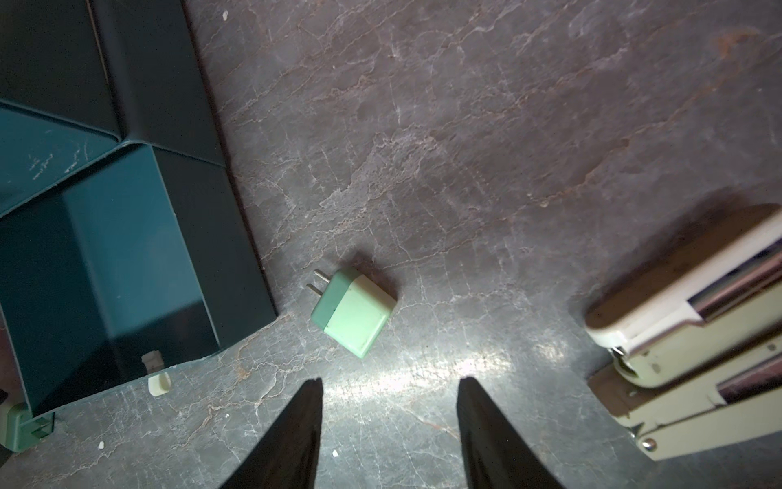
Robot, is the beige stapler at (685, 313) under 9cm from your finger tips? True or false?
Answer:
False.
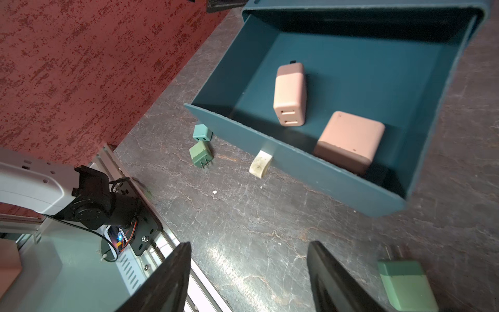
Robot, is the open drawer at (302, 161) under 3cm from your finger tips? True or false?
Answer:
False.
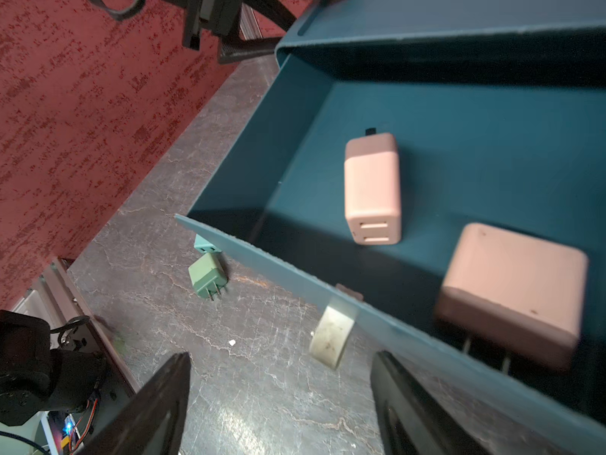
Robot, is the mint green plug at (206, 275) under 16cm from your finger tips? True or false?
Answer:
False.
